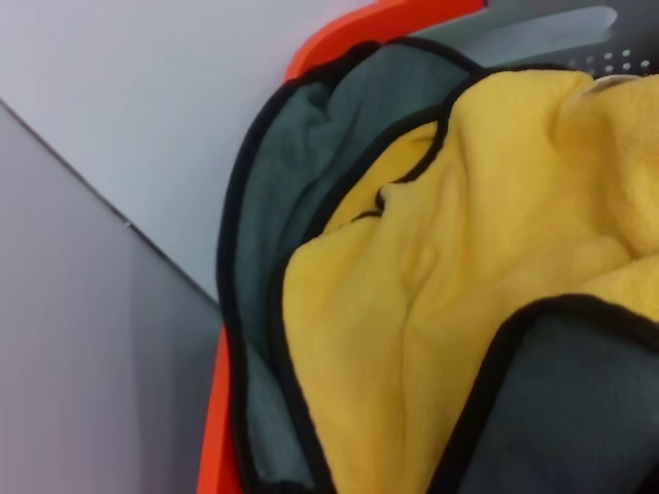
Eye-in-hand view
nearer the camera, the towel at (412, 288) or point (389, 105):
the towel at (412, 288)
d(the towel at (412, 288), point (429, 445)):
7 centimeters
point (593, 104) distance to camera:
28 centimeters
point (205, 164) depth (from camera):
40 centimeters
